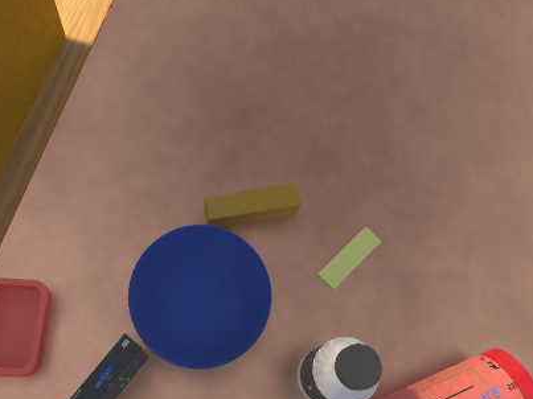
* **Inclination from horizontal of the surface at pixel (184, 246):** 57°
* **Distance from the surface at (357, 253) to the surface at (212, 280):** 0.139 m
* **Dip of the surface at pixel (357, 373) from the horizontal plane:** 0°
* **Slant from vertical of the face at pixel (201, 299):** 90°
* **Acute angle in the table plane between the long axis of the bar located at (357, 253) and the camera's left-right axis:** 45°
